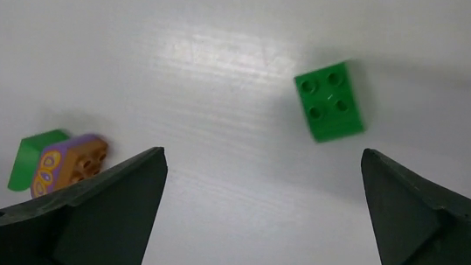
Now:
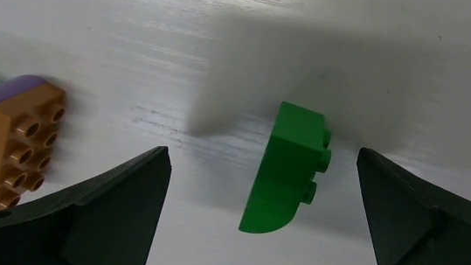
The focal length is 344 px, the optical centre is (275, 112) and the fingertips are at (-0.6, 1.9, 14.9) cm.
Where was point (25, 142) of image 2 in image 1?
[82, 172]
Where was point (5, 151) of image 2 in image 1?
[70, 176]
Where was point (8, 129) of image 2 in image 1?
[74, 162]
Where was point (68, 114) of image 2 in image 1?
[108, 157]
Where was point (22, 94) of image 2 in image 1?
[84, 144]
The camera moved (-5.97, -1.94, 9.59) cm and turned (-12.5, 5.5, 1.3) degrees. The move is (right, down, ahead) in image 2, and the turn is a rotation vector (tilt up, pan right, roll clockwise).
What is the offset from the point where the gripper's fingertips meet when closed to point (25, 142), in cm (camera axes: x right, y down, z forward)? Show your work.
Same point in image 1: (82, 172)
Lens distortion: small
With the camera's turn undone = (82, 172) rotated by (12.5, -5.5, -1.3) degrees = (40, 103)
Disparity in y = 103 - 142 = -39 px
Pixels from centre = 103 - 112 = -9 px
Depth = (focal length * move down - pixels from centre * move ahead) / disparity = (344 * (-1.94) - (-9) * 9.59) / (-39) = (-667.36 - (-86.31)) / (-39) = -581.05 / (-39) = 14.9 cm
Right of the camera ~ -11.0 cm
Down from the camera ~ 1.3 cm
Offset = (right, down, depth) - fingertips = (-11.0, 1.3, 14.9) - (-0.6, 1.9, 14.9) = (-10.4, -0.6, 0.0) cm
Between the fingers? no
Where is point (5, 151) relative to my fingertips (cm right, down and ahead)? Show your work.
Same point in image 1: (70, 176)
Lens distortion: small
With the camera's turn undone = (70, 176) rotated by (12.5, -5.5, -1.3) degrees = (28, 107)
Disparity in y = 107 - 151 = -44 px
Pixels from centre = 107 - 112 = -5 px
Depth = (focal length * move down - pixels from centre * move ahead) / disparity = (344 * (-1.94) - (-5) * 9.59) / (-44) = (-667.36 - (-47.95)) / (-44) = -619.41 / (-44) = 14.1 cm
Right of the camera = (x - centre x) * depth / focal length = (5 - 275) * 14.1 / 344 = -11.1 cm
Down from the camera = (y - centre y) * depth / focal length = (151 - 112) * 14.1 / 344 = 1.6 cm
Offset = (right, down, depth) - fingertips = (-11.1, 1.6, 14.1) - (-0.6, 1.9, 14.9) = (-10.5, -0.3, -0.8) cm
Between the fingers? no
